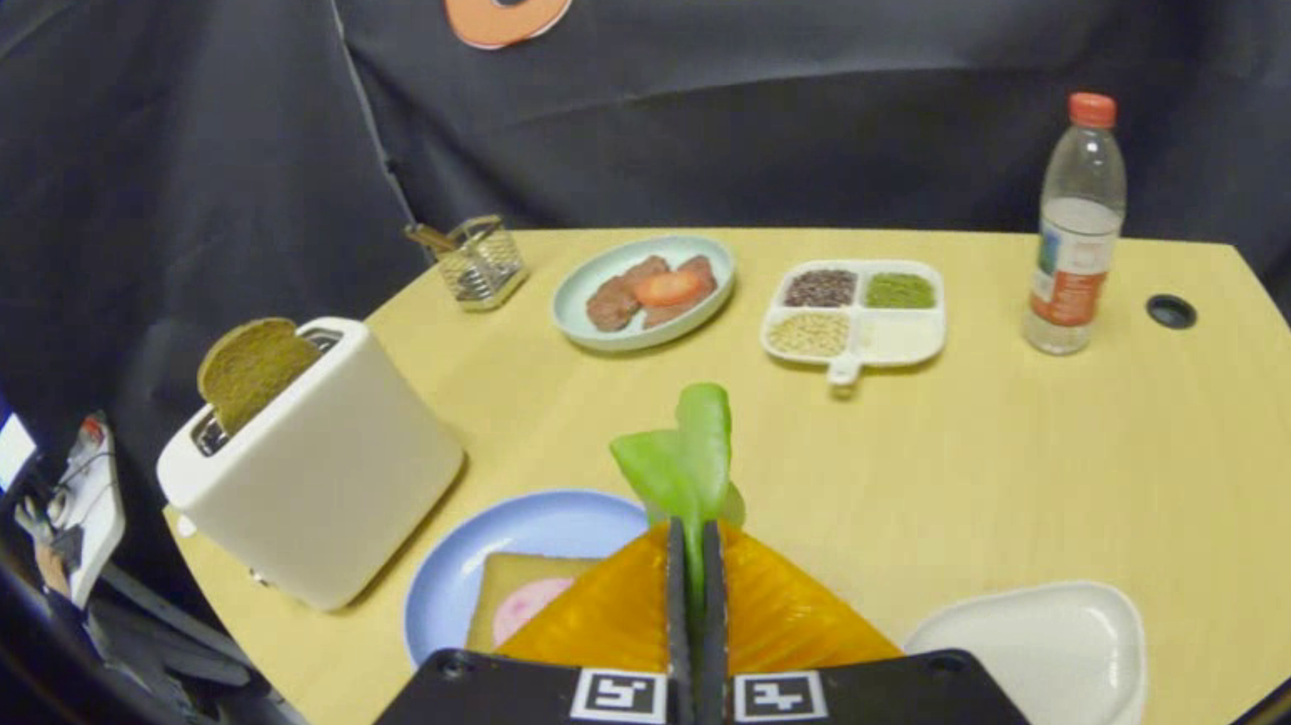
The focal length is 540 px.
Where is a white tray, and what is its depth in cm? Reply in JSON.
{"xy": [878, 324], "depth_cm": 45.2}
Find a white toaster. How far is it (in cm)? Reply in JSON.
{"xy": [307, 490], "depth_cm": 24.8}
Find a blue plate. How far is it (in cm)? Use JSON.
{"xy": [566, 520], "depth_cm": 32.2}
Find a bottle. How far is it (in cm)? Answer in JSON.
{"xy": [1085, 174], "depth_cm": 29.6}
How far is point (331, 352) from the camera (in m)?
0.292
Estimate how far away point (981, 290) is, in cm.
48.0
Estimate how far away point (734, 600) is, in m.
0.095
